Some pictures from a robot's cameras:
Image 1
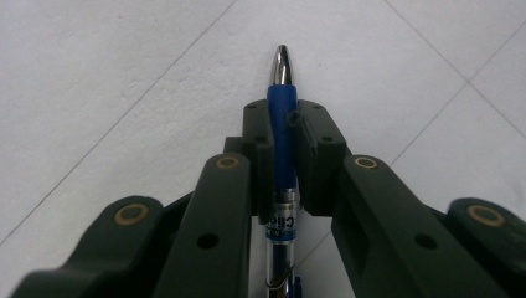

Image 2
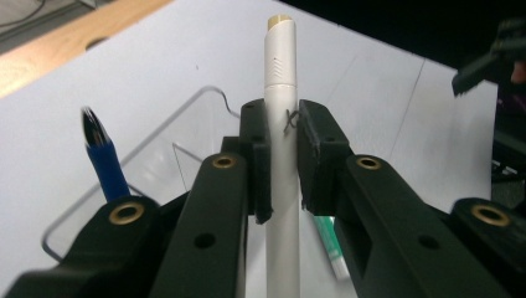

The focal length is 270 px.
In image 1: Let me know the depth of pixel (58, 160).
Along the camera's viewing axis, pixel (58, 160) is 0.107 m out.
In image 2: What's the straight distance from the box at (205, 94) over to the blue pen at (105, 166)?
The estimated distance from the blue pen at (105, 166) to the box at (205, 94) is 0.209 m.
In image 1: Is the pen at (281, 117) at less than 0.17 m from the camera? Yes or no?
yes
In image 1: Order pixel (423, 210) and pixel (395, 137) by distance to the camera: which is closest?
Looking at pixel (423, 210) and pixel (395, 137), the camera sits closer to pixel (423, 210).
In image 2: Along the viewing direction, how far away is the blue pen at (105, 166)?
The blue pen at (105, 166) lies at roughly 0.128 m from the camera.
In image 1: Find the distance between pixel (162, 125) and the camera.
Looking through the camera, pixel (162, 125) is about 0.108 m away.
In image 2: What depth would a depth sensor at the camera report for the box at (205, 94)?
The box at (205, 94) sits 0.323 m from the camera.
